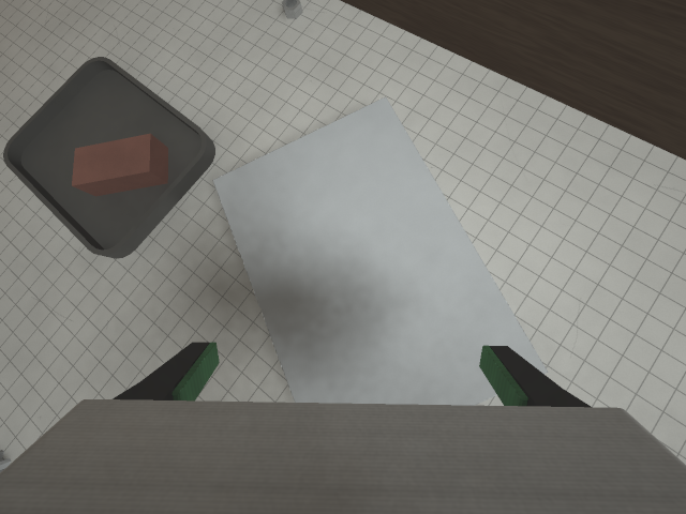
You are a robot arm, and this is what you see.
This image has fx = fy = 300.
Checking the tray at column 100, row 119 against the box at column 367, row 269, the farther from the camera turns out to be the tray.
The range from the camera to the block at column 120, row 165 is 236 millimeters.
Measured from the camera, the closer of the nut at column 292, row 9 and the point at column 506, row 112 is the point at column 506, row 112.
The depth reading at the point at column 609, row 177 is 210 millimeters.
